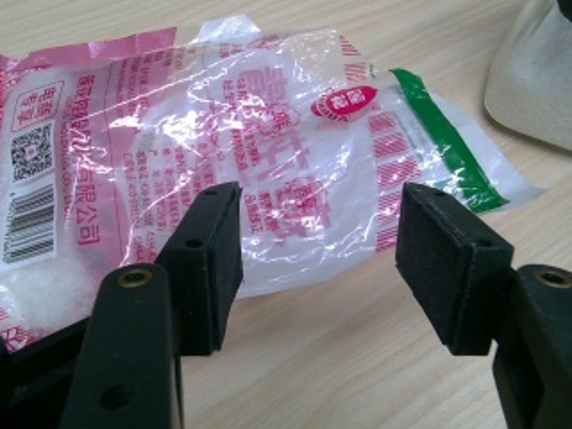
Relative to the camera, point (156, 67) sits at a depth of 7.0 inches.
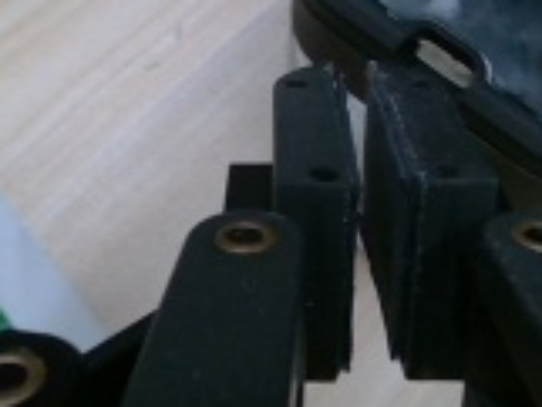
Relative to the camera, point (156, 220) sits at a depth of 7.8 inches.
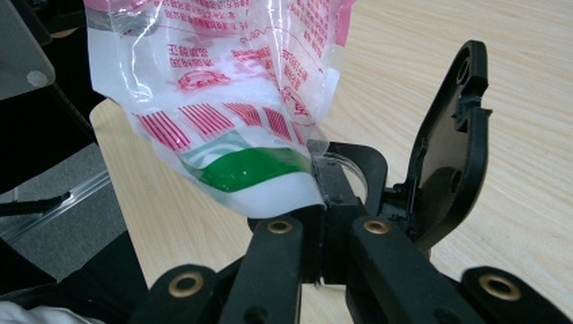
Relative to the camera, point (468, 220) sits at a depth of 8.7 inches.
